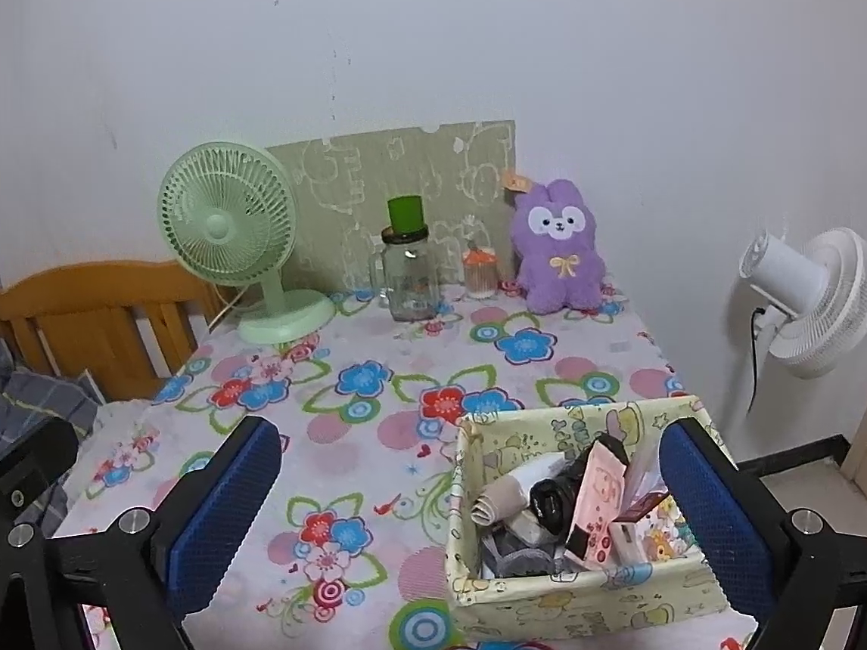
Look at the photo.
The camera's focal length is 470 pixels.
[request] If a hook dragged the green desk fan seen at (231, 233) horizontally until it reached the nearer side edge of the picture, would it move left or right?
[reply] left
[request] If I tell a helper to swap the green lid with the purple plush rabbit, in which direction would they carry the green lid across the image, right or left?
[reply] right
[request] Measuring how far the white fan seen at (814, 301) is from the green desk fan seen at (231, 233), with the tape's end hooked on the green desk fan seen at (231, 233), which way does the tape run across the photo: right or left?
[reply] right
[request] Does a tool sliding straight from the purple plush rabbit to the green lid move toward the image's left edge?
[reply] yes
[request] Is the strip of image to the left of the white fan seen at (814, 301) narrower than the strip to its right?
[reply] no
